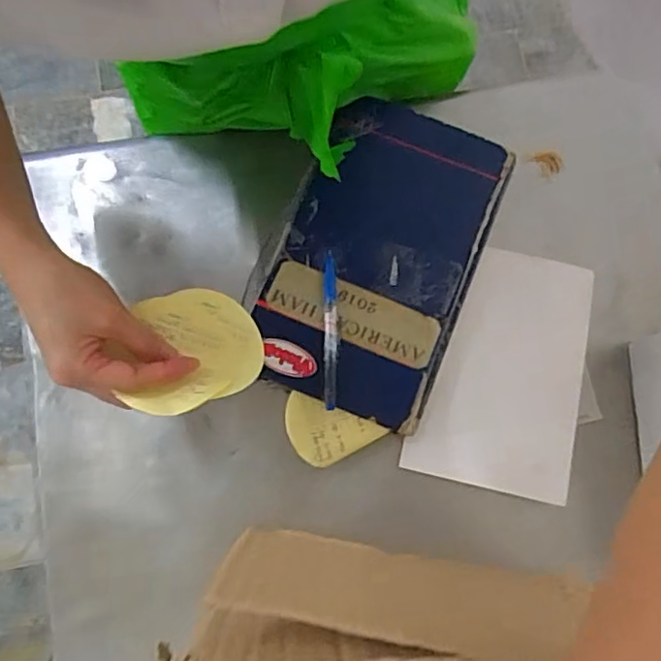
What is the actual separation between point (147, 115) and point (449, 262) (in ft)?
1.03

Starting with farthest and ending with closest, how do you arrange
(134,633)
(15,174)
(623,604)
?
1. (134,633)
2. (15,174)
3. (623,604)

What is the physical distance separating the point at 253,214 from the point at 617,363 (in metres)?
0.37

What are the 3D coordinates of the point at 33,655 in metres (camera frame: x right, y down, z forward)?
(-0.577, 0.632, 1.164)

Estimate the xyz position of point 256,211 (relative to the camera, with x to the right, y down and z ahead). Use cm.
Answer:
(-7.1, -11.4, 57.3)

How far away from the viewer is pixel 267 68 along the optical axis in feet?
1.49

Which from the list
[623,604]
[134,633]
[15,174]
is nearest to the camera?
[623,604]

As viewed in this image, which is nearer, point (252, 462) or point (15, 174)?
point (15, 174)

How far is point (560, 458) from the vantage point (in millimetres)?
502

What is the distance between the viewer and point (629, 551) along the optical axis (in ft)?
0.57

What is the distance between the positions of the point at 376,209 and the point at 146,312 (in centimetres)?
22.7

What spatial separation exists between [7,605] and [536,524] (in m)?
1.14

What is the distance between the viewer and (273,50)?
17.57 inches

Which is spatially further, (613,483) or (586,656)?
(613,483)

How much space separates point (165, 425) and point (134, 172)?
240 millimetres

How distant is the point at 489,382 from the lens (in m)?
0.52

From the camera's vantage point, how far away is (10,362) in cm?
126.3

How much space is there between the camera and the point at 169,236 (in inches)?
21.59

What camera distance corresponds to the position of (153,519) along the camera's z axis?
51.2cm

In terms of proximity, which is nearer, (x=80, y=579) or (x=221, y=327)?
(x=221, y=327)

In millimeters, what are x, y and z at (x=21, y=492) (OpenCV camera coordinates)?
(-623, 328, 1208)

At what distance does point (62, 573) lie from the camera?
500 millimetres

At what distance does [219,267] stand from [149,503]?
215 mm
